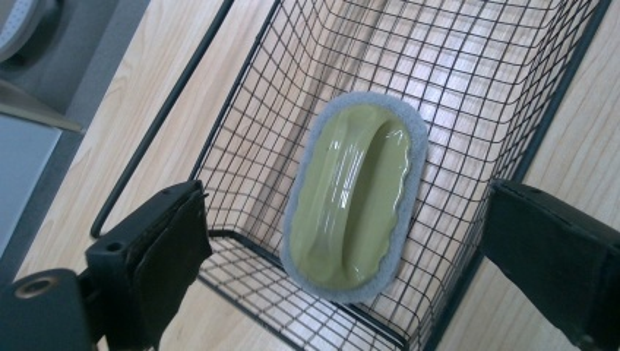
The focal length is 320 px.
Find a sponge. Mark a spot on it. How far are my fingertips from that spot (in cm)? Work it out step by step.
Where the fingertips would meet: pixel (337, 196), depth ≈ 11.4 cm
Sponge: pixel (354, 190), depth ≈ 18.2 cm
Forward = object depth - fingertip depth = 18.2 - 11.4 = 6.8 cm
Right of the fingertips ≈ 1.6 cm
Down from the fingertips ≈ 0.1 cm
Straight-line distance = √(forward² + right² + down²) = √(6.8² + 1.6² + 0.1²) = 7.0 cm
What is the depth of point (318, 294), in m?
0.189
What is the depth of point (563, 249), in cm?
7.1
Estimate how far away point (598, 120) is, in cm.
18.4
